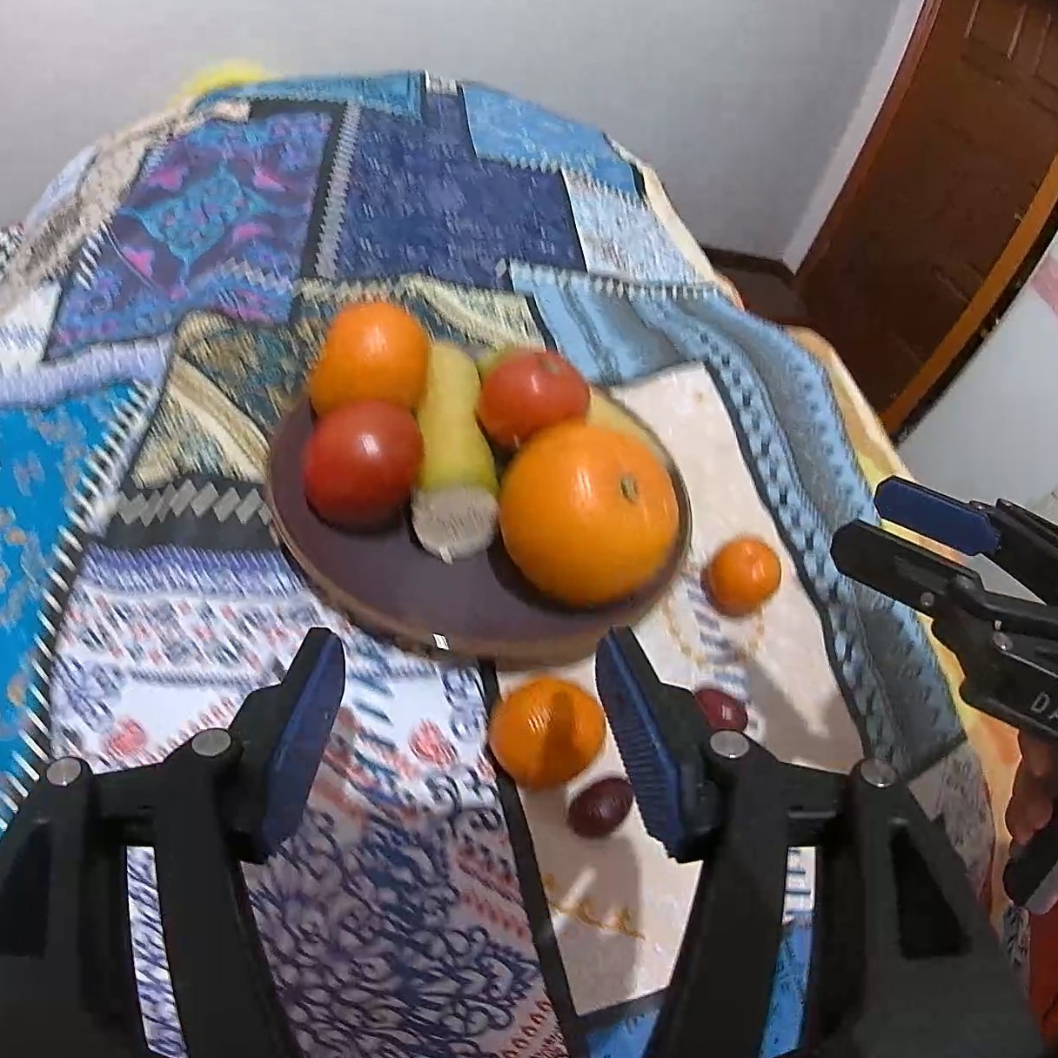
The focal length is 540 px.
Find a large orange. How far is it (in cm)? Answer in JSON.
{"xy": [590, 512], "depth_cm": 17.3}
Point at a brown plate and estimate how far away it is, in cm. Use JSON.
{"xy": [473, 606], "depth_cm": 19.4}
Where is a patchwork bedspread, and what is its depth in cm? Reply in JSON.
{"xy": [34, 535], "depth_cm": 18.4}
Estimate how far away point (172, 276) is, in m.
0.314
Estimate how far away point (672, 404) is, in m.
0.292
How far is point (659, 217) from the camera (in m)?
0.490
